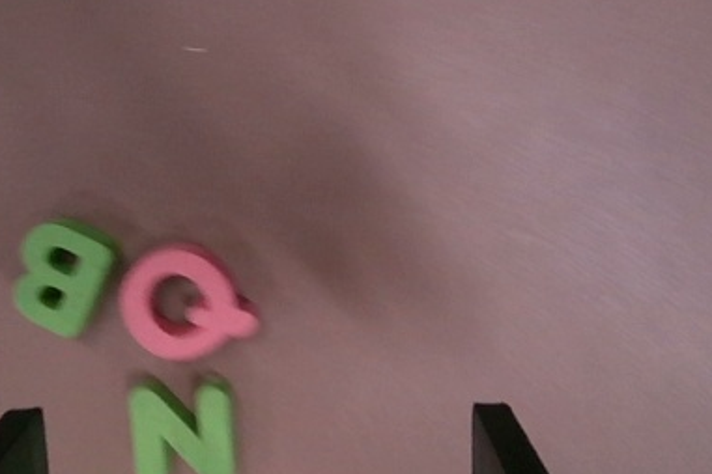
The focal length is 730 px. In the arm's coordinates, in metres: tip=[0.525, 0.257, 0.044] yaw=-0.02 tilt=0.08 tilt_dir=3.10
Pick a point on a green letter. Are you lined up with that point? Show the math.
Green letter: pixel (200, 437)
Spot straight below the gripper: (282, 339)
Error right in the picture ≈ -0.024 m
Error up in the picture ≈ -0.028 m
Picture right, in the arm's axes = (cos(yaw), sin(yaw)) = (cos(-0.02), sin(-0.02)) = (1.000, -0.020)
Picture up, in the arm's axes = (-sin(yaw), cos(yaw)) = (0.020, 1.000)
Move = error right × picture right + error up × picture up = -0.024 × (1.000, -0.020) + (-0.028) × (0.020, 1.000) = (-0.025, -0.028) m
Target = tip + move = (0.525, 0.257) + (-0.025, -0.028) = (0.500, 0.229) m
Distance to move = √((-0.025)² + (-0.028)²) = 0.038 m
Lined up (within 0.02 m)? 0.038 ≥ 0.02, so no
